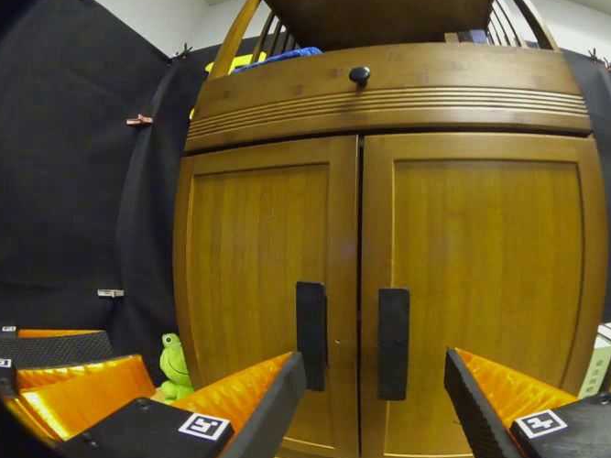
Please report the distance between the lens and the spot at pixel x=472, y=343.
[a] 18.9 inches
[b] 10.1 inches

b

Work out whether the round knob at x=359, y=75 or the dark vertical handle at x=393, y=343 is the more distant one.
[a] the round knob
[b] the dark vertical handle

a

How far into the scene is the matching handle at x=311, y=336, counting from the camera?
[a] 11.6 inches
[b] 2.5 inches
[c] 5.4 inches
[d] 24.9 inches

a

